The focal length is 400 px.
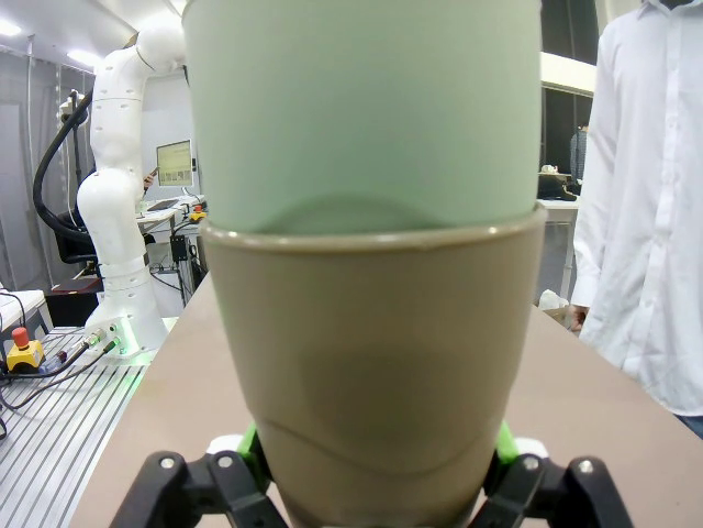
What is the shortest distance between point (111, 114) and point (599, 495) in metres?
0.849

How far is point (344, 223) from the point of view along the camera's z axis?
0.189ft

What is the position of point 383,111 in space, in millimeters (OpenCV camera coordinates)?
(5, -23, 51)

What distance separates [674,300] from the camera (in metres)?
0.433

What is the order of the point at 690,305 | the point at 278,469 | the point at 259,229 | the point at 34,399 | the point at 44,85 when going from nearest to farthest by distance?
1. the point at 259,229
2. the point at 278,469
3. the point at 690,305
4. the point at 34,399
5. the point at 44,85

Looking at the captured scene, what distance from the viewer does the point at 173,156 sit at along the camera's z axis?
293.0 cm

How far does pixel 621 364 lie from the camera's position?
0.535 metres

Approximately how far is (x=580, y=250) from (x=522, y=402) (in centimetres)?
38.6

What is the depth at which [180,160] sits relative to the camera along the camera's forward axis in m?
2.876

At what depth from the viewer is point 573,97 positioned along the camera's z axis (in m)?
5.203

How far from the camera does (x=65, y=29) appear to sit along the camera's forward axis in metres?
2.705

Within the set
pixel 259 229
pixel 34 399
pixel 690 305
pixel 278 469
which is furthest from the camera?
pixel 34 399

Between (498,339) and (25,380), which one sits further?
(25,380)

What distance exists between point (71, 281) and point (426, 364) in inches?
120.72

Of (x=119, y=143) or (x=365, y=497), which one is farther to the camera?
(x=119, y=143)

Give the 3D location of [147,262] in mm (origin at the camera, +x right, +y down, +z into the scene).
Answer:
(-451, -31, 795)

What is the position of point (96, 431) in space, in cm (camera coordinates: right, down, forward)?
(-42.8, 26.1, 52.9)

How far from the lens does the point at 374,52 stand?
0.158 ft

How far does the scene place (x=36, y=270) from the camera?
3403 millimetres

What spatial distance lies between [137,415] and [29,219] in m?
4.408

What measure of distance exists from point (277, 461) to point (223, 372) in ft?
1.375

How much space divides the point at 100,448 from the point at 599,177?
94.3 cm
